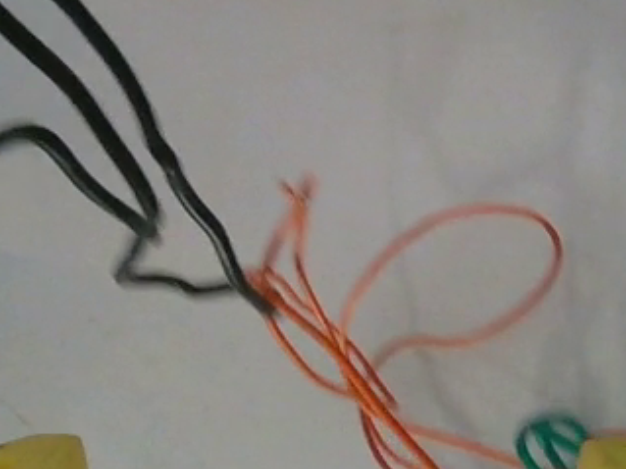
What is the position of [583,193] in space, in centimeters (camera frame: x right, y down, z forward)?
(7.1, -1.1, 20.1)

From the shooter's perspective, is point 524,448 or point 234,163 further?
point 234,163

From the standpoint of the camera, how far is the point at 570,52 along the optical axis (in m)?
0.212

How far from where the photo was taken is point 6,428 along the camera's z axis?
320 mm

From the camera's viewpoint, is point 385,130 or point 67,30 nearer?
point 385,130

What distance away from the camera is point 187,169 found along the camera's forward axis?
0.291 m

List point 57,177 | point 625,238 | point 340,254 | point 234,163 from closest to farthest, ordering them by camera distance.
point 625,238 < point 340,254 < point 234,163 < point 57,177

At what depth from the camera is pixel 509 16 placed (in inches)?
8.86

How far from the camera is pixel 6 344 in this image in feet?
1.092

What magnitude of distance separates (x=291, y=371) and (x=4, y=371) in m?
0.151

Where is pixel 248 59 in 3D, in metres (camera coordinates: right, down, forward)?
(-0.024, -0.065, 0.285)

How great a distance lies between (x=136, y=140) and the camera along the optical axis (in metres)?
0.312

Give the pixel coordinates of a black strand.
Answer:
(152,163)

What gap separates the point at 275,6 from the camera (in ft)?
0.928

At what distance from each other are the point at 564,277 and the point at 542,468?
4.8 cm

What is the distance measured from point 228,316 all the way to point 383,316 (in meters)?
0.061

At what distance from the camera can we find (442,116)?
0.759ft

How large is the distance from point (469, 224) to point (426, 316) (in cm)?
2.9
